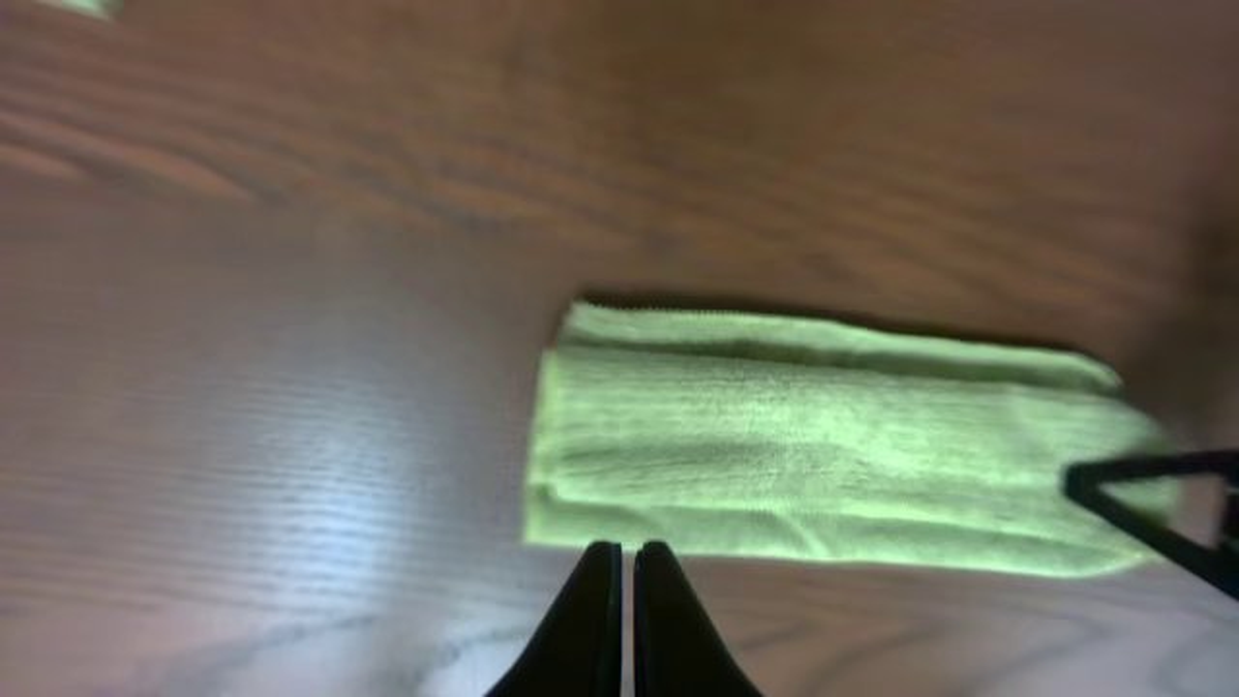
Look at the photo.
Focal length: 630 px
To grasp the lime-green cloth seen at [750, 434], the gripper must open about 12.0cm.
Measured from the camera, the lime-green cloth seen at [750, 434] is 30.3cm away.
